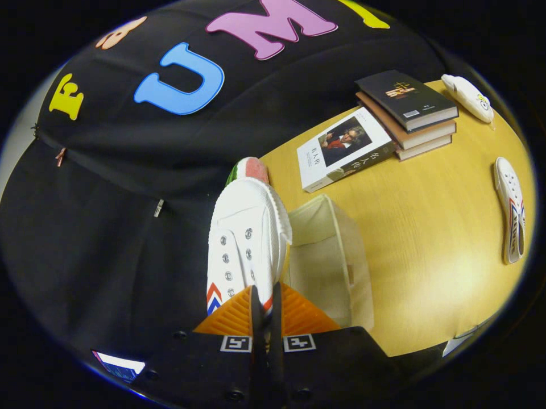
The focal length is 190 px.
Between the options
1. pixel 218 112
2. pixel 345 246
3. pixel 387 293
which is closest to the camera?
pixel 345 246

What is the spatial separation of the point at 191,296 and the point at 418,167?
113.0 cm

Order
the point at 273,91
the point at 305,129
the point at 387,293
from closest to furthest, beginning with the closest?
the point at 387,293, the point at 273,91, the point at 305,129

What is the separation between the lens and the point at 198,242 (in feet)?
3.317

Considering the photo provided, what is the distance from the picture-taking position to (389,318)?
0.245 metres

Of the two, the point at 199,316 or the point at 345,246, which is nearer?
the point at 345,246

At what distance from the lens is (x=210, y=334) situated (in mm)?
61

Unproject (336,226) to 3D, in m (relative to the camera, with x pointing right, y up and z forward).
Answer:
(0.086, -0.034, 0.239)

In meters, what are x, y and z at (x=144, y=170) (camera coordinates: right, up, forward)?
(-0.687, 0.222, 0.820)

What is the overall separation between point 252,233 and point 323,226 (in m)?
0.231

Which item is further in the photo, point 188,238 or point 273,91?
point 188,238

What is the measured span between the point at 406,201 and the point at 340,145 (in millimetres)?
231

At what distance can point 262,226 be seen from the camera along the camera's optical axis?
0.142m

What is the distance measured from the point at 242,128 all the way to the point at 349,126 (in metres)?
0.457

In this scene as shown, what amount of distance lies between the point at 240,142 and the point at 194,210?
0.540 m

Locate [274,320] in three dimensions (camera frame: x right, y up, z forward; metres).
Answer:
(0.002, -0.073, 0.084)

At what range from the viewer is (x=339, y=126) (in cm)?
46.9

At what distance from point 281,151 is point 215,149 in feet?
1.019

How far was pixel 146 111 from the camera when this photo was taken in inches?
22.24

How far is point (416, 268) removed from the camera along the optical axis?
259mm

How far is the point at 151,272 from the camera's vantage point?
738mm

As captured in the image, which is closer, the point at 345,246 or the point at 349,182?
the point at 345,246

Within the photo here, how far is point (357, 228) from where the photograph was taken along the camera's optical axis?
0.367 meters
